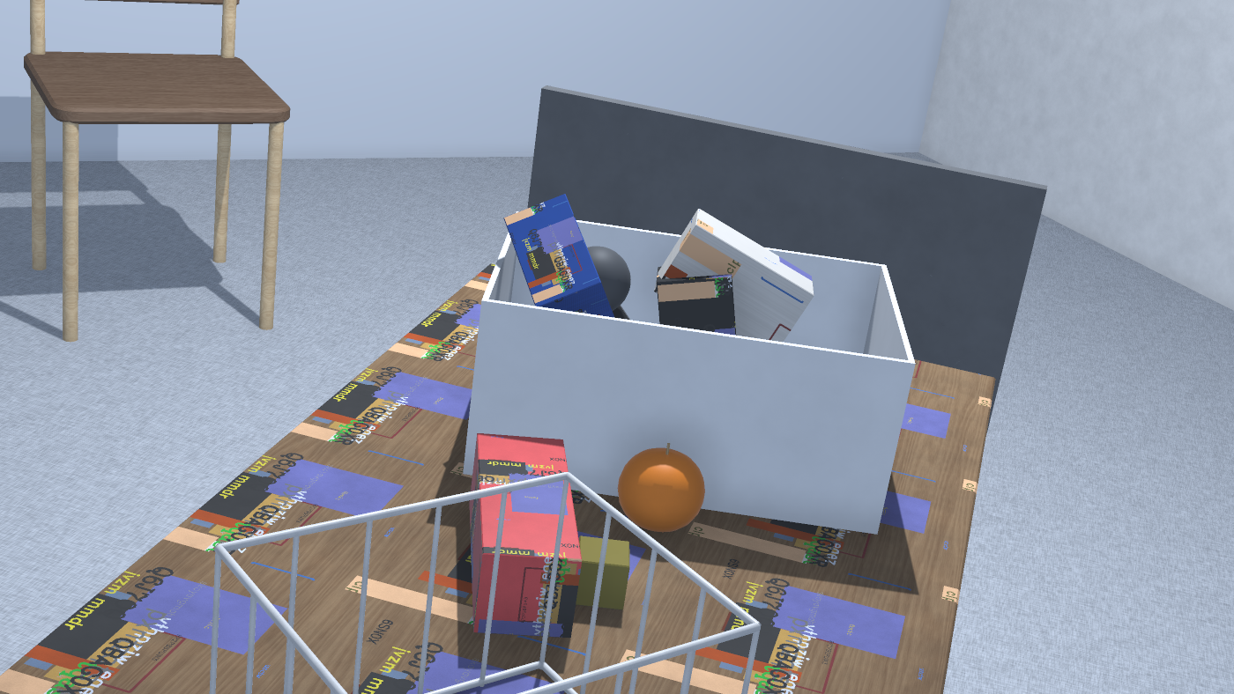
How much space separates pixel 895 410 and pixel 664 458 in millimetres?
209

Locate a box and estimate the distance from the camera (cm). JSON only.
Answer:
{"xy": [556, 259], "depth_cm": 143.1}

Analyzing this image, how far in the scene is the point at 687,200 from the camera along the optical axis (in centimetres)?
204.7

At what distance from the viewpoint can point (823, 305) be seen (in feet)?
5.38

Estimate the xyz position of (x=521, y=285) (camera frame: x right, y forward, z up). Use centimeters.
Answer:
(-9.9, 165.1, 6.3)

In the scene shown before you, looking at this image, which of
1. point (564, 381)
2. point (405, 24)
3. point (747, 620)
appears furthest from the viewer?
point (405, 24)

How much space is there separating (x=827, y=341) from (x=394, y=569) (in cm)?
57.3

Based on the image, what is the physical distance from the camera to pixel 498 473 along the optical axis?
1309mm

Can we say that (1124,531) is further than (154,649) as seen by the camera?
Yes

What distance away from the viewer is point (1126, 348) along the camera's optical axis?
380.0cm

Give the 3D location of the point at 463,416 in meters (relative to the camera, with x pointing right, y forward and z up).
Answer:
(-0.150, 1.562, -0.068)

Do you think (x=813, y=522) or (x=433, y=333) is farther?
(x=433, y=333)

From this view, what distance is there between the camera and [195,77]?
318.1 cm

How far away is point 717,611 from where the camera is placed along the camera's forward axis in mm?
1290

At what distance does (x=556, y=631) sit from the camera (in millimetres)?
1222

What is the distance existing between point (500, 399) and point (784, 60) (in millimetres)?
3640

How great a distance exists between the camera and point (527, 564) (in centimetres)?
119.6

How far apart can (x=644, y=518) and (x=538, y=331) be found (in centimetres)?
18.6
